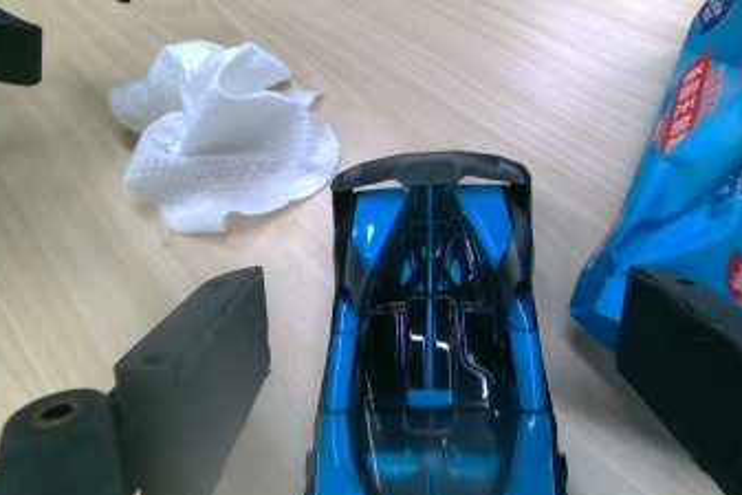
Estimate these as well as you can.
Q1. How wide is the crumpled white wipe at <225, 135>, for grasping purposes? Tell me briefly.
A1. 9.7 cm or so.

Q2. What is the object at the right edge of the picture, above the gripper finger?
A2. It is a blue plastic packet with red and white printing.

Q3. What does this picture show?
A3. A blue and black toy car sits between dark gripper fingers on a light wooden surface, with a crumpled white wipe and a blue plastic packet nearby.

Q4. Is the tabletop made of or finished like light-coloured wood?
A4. Yes, it has a light wood grain.

